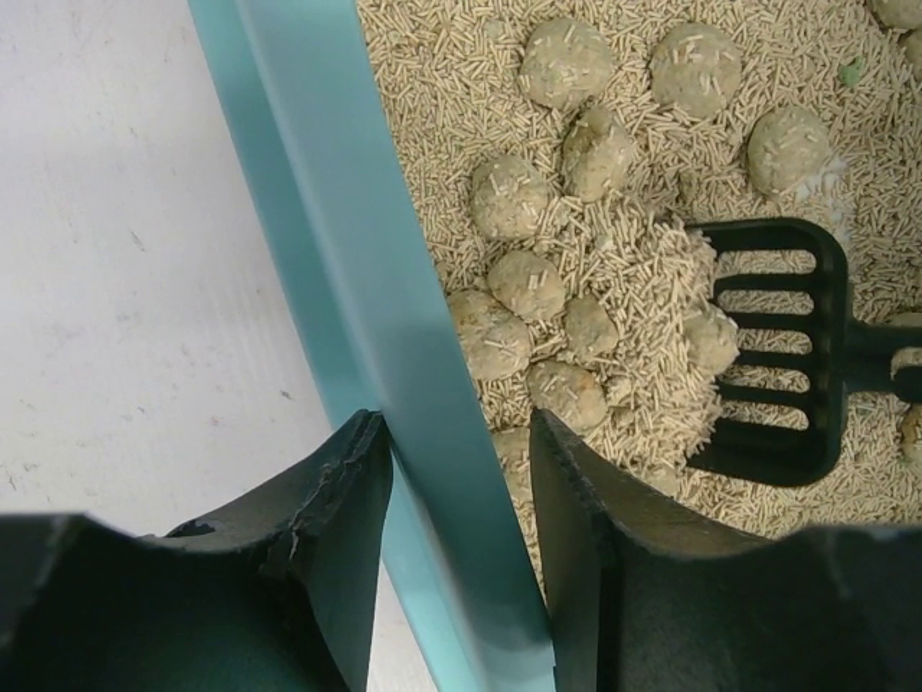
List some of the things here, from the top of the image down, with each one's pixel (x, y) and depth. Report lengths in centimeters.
- beige litter clump: [566, 62], 21.0 cm
- beige litter clump: [696, 68], 21.8 cm
- beige litter clump: [454, 101], 22.1 cm
- beige litter clump: [788, 146], 23.1 cm
- beige litter clump: [598, 152], 22.0 cm
- beige litter clump: [509, 198], 22.0 cm
- beige litter clump: [526, 283], 22.5 cm
- beige litter clump: [591, 333], 23.0 cm
- beige litter clump: [712, 336], 22.7 cm
- beige litter clump: [494, 343], 22.6 cm
- black slotted scoop: [847, 355], 19.3 cm
- beige litter clump: [571, 392], 23.1 cm
- beige litter clump: [510, 446], 23.4 cm

